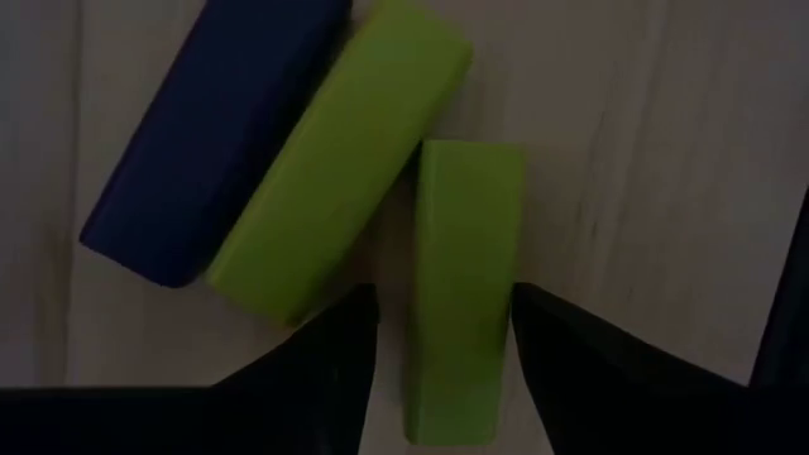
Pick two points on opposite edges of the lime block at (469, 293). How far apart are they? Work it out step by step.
True size ~ 2.2 cm
Edges: (415, 291), (510, 296)
Size in pixels = sqrt((510 - 415)**2 + (296 - 291)**2) = 95 px
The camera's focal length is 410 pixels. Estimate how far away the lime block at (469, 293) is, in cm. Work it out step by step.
Distance from the camera = focal length * true size / size in pixels = 410 * 2.2 / 95 = 9.5 cm
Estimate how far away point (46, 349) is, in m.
0.104
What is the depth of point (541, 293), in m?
0.098
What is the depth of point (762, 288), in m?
0.130
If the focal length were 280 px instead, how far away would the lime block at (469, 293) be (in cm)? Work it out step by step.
Distance from the camera = focal length * true size / size in pixels = 280 * 2.2 / 95 = 6.5 cm
